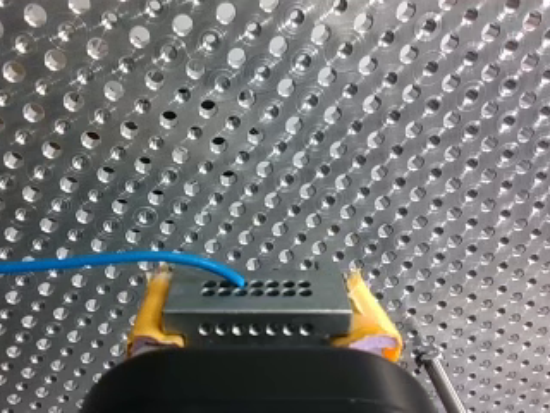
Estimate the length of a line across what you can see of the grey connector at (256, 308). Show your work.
Physical span ≈ 4.0 cm
Endpoints: (165, 309), (349, 307)
Apparent span = √((349 - 165)² + (309 - 307)²) = 184 px
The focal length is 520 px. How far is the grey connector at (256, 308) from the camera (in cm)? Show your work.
Depth = focal length · physical span / apparent span = 520 · 4.0 / 184 = 11.3 cm
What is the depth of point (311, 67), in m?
0.249
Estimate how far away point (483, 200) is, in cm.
30.0
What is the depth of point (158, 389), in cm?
7.6
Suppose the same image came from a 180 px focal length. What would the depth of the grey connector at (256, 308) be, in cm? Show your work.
Depth = focal length · physical span / apparent span = 180 · 4.0 / 184 = 3.9 cm
